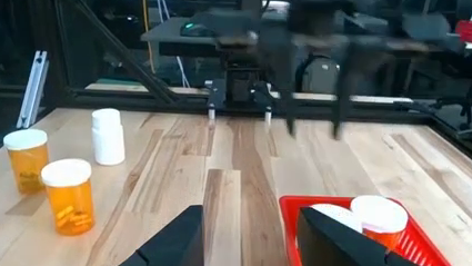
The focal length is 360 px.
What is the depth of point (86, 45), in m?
0.734
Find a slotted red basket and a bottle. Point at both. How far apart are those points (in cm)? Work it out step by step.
Slotted red basket: at (417, 247), depth ≈ 29.2 cm
Bottle: at (108, 130), depth ≈ 48.0 cm
Offset across the image ≈ 32.9 cm
Depth offset = 48.0 - 29.2 = 18.8 cm
Distance = √(offset across the image² + depth offset²) = √(32.9² + 18.8²) = 37.9 cm
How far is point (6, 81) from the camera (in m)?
0.745
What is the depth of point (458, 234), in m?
0.385
